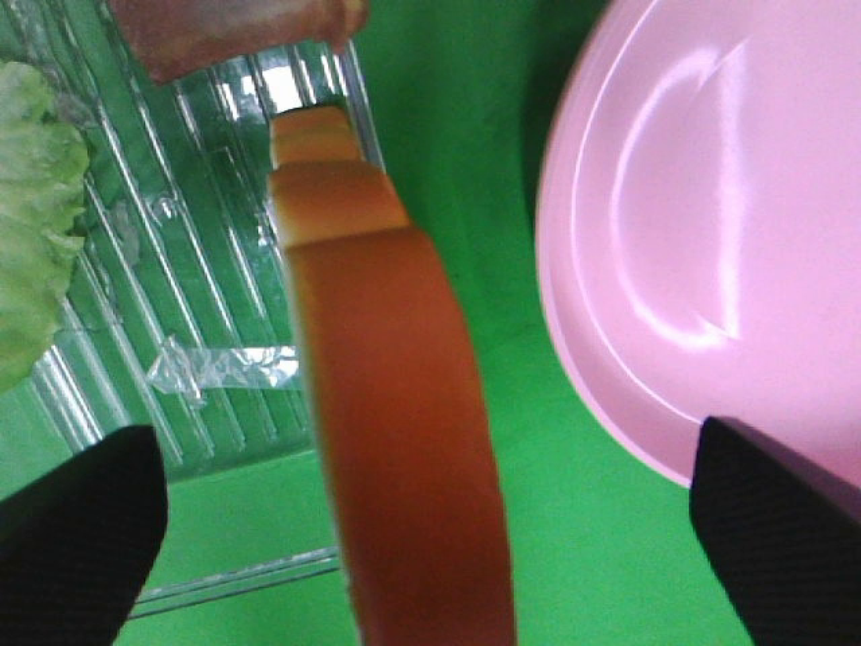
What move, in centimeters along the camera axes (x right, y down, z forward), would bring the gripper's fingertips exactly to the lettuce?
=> (-10.6, -7.2, 6.5)
